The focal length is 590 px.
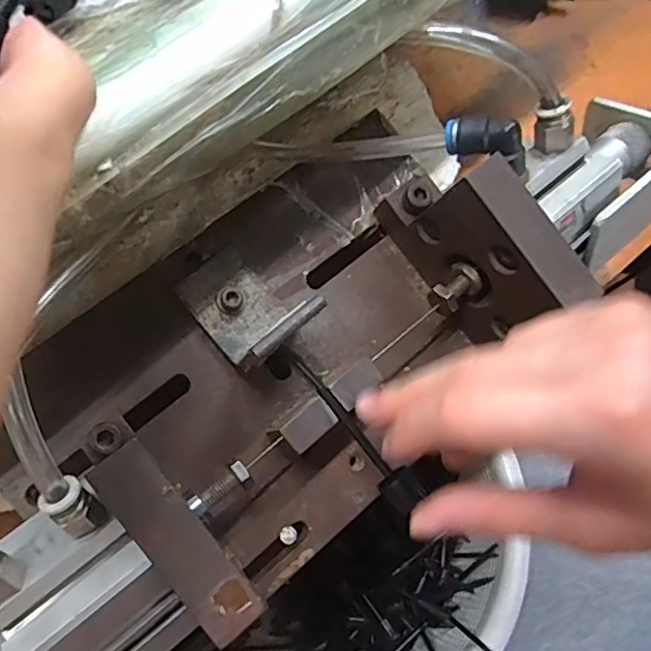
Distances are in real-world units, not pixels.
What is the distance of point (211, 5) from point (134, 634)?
0.21 metres

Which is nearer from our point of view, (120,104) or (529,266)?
(120,104)

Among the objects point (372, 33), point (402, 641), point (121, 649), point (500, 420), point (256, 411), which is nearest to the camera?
point (500, 420)

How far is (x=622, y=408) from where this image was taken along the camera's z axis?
157 millimetres

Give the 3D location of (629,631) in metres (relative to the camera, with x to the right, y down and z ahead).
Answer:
(0.201, 0.204, 0.384)

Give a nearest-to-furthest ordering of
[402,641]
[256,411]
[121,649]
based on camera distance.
[121,649], [256,411], [402,641]

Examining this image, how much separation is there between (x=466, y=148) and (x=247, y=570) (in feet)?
0.66

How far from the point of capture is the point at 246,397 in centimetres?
26.3

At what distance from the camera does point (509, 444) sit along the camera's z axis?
0.17 meters

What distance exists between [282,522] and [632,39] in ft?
1.34

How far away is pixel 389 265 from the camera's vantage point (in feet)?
0.98

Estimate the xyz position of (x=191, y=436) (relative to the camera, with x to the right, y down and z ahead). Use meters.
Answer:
(-0.059, 0.049, 0.251)

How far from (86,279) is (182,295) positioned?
0.05m

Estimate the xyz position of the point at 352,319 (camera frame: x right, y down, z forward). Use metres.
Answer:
(0.012, -0.002, 0.287)

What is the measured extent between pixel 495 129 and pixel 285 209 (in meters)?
0.11

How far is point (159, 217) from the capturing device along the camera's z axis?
28.4 centimetres

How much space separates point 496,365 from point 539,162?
121mm

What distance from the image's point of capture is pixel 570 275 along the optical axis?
23.8cm

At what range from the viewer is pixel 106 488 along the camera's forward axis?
0.18 meters

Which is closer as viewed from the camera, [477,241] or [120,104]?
[120,104]

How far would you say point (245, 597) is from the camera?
0.18 m

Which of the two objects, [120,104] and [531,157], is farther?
[531,157]

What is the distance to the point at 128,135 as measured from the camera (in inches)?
7.32
